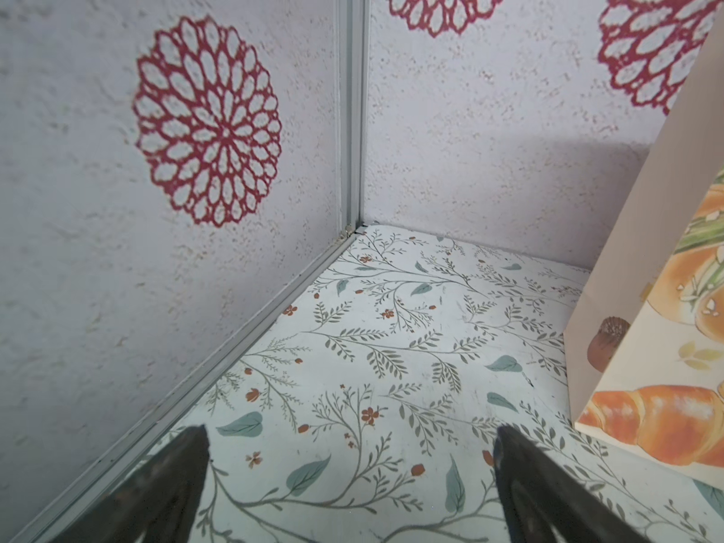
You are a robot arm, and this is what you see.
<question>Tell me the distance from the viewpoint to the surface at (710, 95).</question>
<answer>Depth: 17.0 centimetres.</answer>
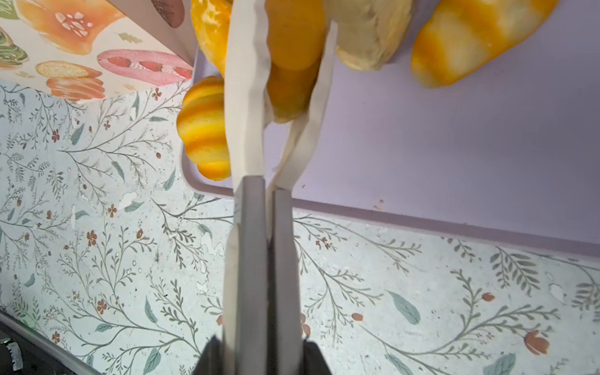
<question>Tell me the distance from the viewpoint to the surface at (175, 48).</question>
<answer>Depth: 30.5 centimetres.</answer>
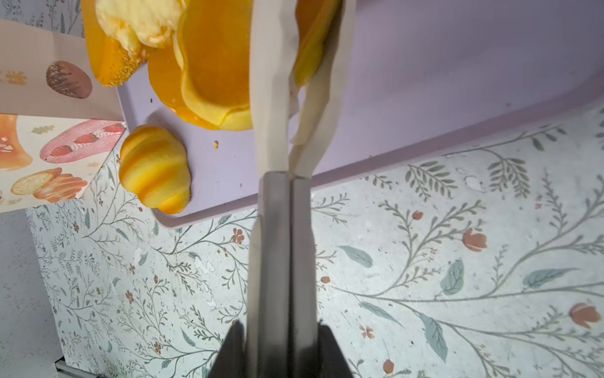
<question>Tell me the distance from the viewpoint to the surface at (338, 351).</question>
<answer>Depth: 8.3 centimetres.</answer>
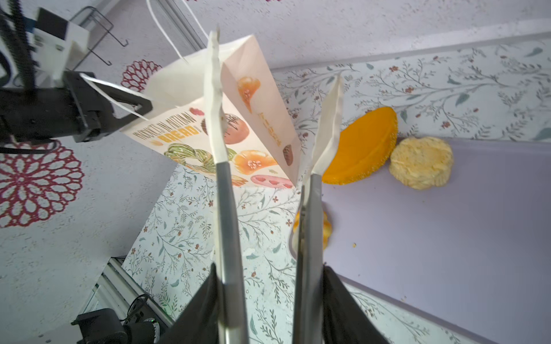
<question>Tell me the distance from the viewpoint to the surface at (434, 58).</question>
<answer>Depth: 43.0 centimetres.</answer>
